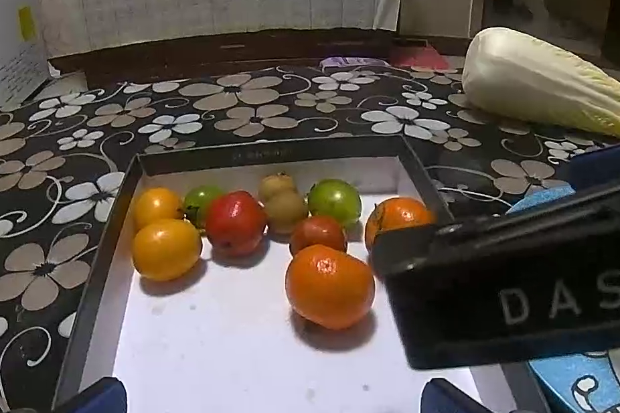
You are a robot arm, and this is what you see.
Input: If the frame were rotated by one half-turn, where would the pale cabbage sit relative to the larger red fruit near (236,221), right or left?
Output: Left.
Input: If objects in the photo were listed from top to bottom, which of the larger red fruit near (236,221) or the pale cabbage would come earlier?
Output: The pale cabbage.
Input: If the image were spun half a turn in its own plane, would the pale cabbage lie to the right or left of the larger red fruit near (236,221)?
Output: Left.
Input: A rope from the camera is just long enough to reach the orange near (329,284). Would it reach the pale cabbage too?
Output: No.
